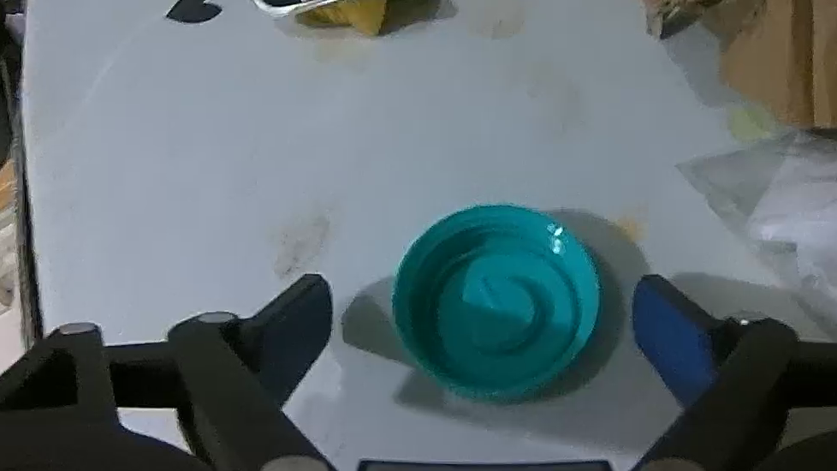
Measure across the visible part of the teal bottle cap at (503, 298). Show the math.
Physical size ≈ 5.1 cm
Edges: (421, 368), (577, 236)
Size in pixels = √((577 - 421)² + (368 - 236)²) = 204 px
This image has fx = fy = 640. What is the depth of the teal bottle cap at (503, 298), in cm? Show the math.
Distance = focal length · physical size / size in pixels = 640 · 5.1 / 204 = 16.0 cm
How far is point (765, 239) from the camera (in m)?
0.170
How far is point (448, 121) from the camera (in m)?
0.204
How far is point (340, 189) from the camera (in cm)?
19.1
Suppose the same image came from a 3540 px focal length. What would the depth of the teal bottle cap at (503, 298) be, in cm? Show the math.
Distance = focal length · physical size / size in pixels = 3540 · 5.1 / 204 = 88.5 cm
